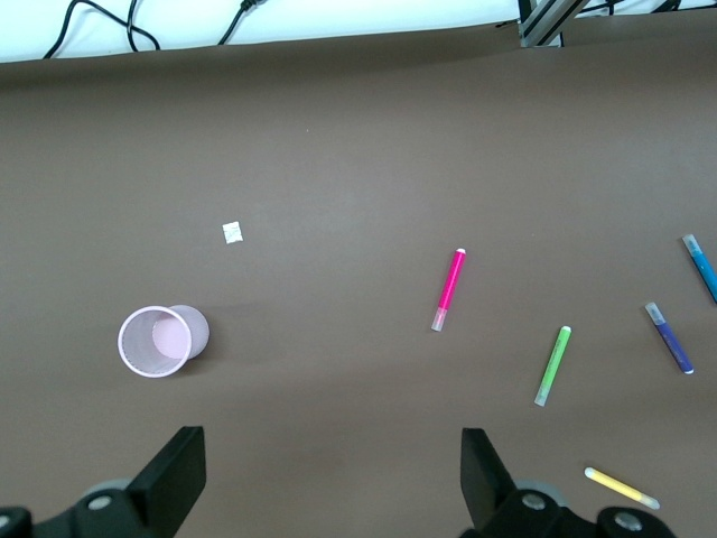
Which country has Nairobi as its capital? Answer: Nairobi is the capital of Kenya.
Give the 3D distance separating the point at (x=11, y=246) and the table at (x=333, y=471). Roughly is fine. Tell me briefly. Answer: Just about 57 cm.
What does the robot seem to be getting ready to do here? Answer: It may be about to pick up the scattered markers, perhaps to put them in the cup.
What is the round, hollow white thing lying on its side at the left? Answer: A white cup
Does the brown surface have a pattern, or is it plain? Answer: Plain, with no pattern
